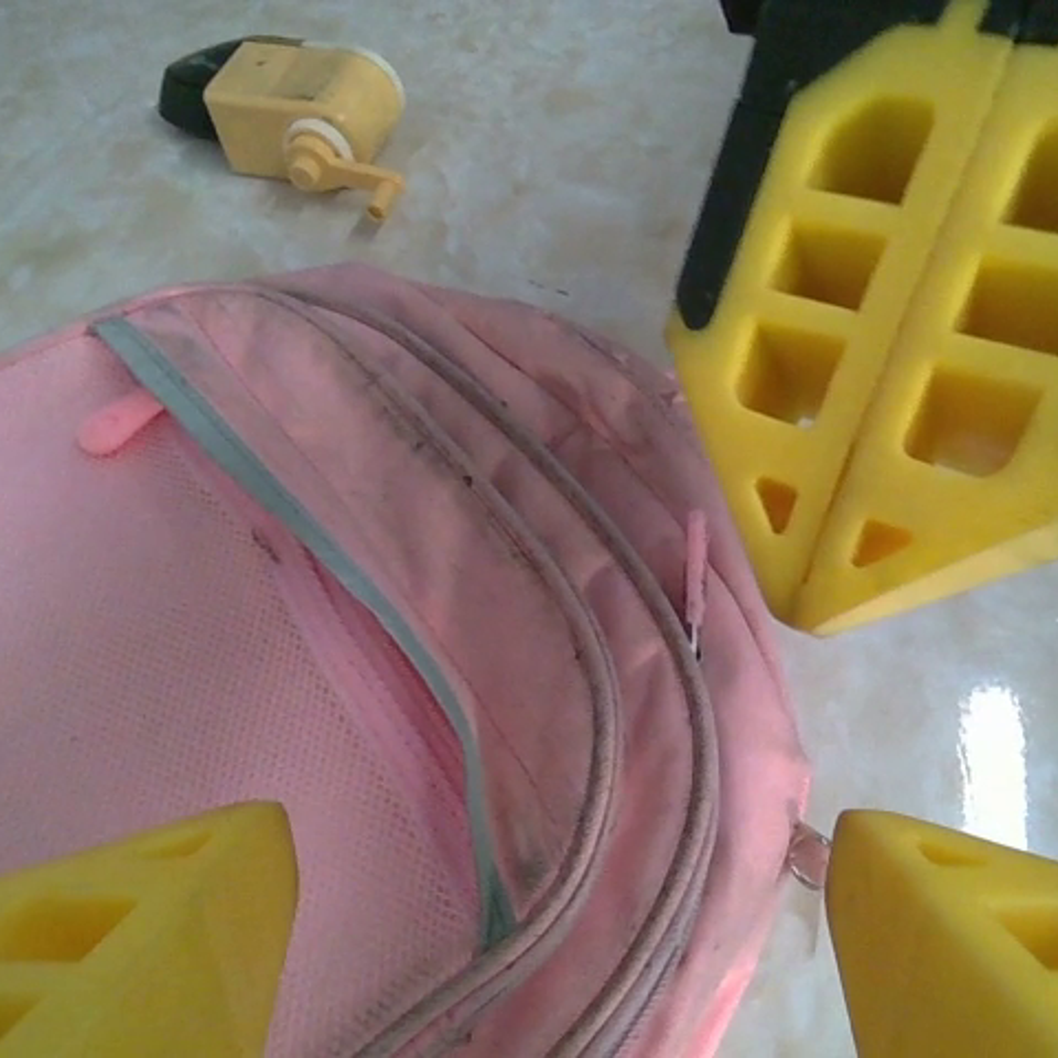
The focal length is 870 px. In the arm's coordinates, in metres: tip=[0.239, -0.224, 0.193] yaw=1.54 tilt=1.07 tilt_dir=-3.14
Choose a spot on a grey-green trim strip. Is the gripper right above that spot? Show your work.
Grey-green trim strip: pixel (144, 358)
Going straight down, the gripper lands at: (584, 987)
Offset right in the picture ≈ -0.125 m
Offset up in the picture ≈ 0.159 m
Picture right, in the arm's axes = (cos(yaw), sin(yaw)) = (cos(1.54), sin(1.54)) = (0.031, 1.000)
Picture up, in the arm's axes = (-sin(yaw), cos(yaw)) = (-1.000, 0.031)
Move = offset right · picture right + offset up · picture up = -0.125 · (0.031, 1.000) + 0.159 · (-1.000, 0.031) = (-0.163, -0.120) m
New position = tip + move = (0.239, -0.224) + (-0.163, -0.120) = (0.076, -0.344) m
Distance to move = √((-0.163)² + (-0.120)²) = 0.202 m
Lined up (within 0.02 m)? 0.202 ≥ 0.02, so no
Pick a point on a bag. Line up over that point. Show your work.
Bag: pixel (351, 545)
Going straight down, the gripper lands at: (584, 987)
Offset right in the picture ≈ -0.058 m
Offset up in the picture ≈ 0.100 m
Picture right, in the arm's axes = (cos(yaw), sin(yaw)) = (cos(1.54), sin(1.54)) = (0.031, 1.000)
Picture up, in the arm's axes = (-sin(yaw), cos(yaw)) = (-1.000, 0.031)
Move = offset right · picture right + offset up · picture up = -0.058 · (0.031, 1.000) + 0.100 · (-1.000, 0.031) = (-0.102, -0.055) m
New position = tip + move = (0.239, -0.224) + (-0.102, -0.055) = (0.137, -0.279) m
Distance to move = √((-0.102)² + (-0.055)²) = 0.116 m
Lined up already (within 0.02 m)? 0.116 ≥ 0.02, so no
